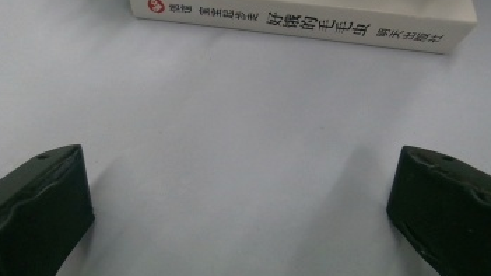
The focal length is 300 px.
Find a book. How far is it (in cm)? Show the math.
Pixel: (314, 17)
Endpoints: (193, 23), (476, 23)
Apparent size = 476 − 193 = 283 px
Real size ≈ 10.3 cm
Distance = focal length × real size / apparent size = 300 × 10.3 / 283 = 10.9 cm
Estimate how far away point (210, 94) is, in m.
0.112
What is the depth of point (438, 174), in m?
0.069
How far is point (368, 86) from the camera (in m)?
0.115
